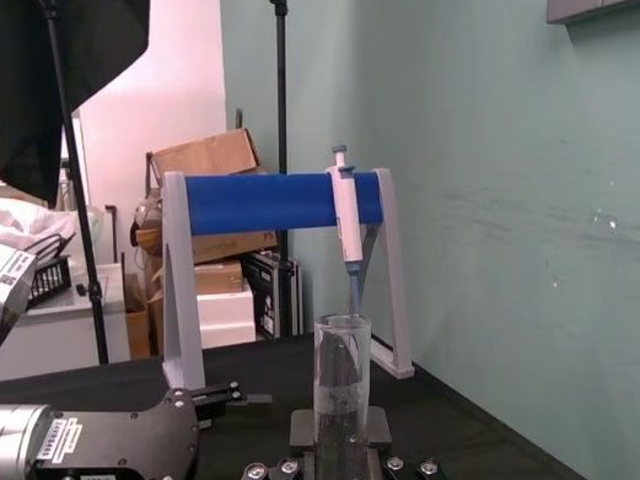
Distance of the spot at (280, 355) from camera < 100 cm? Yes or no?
yes

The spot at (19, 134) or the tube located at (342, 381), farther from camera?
spot at (19, 134)

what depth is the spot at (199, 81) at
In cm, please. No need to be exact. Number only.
251

